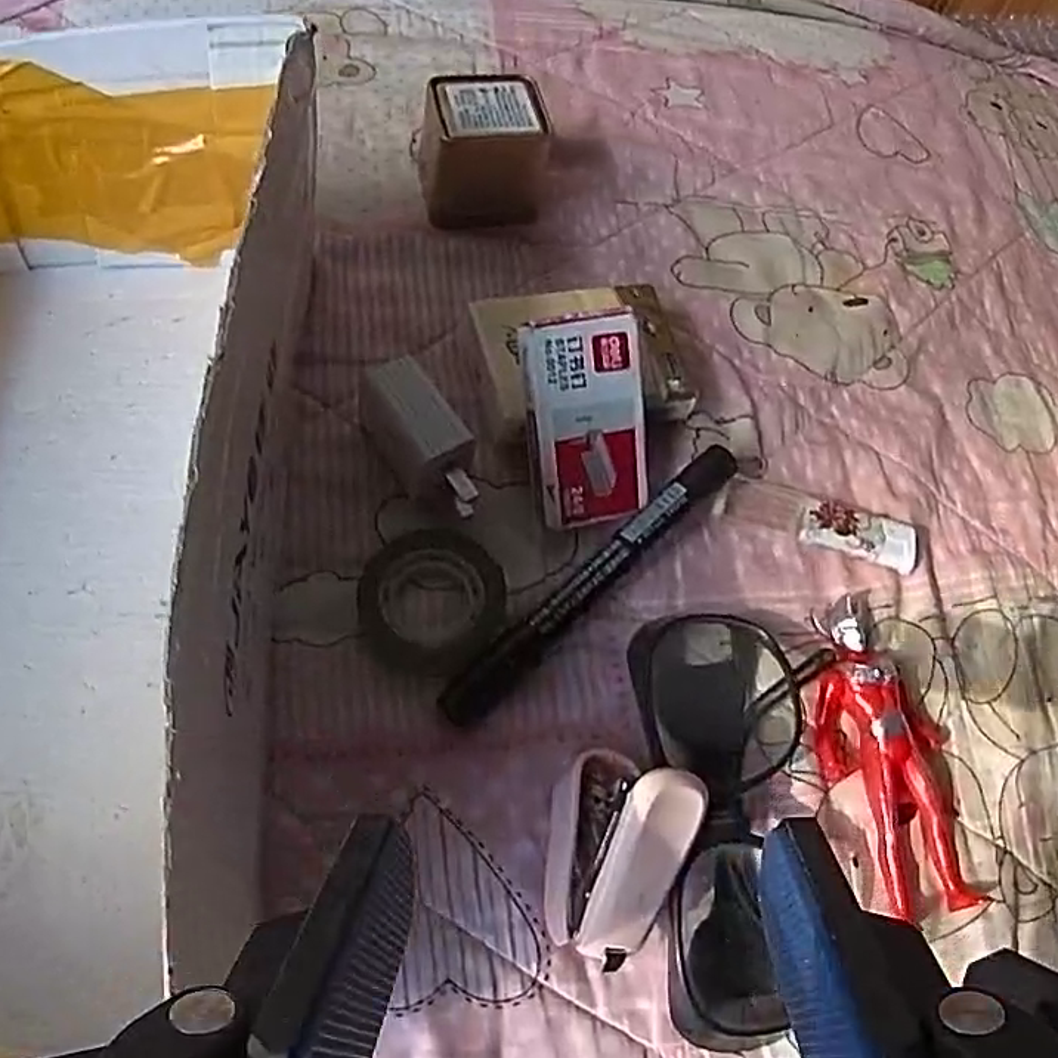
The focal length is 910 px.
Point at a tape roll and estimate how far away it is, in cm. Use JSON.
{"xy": [433, 599], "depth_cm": 29.6}
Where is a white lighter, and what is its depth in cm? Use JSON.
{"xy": [860, 535], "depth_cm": 33.0}
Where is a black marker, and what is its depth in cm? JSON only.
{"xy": [585, 582], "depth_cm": 29.7}
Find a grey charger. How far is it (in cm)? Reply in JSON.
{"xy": [421, 427], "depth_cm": 29.1}
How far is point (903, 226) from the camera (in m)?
0.42
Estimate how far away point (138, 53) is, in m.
0.23
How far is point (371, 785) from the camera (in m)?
0.27
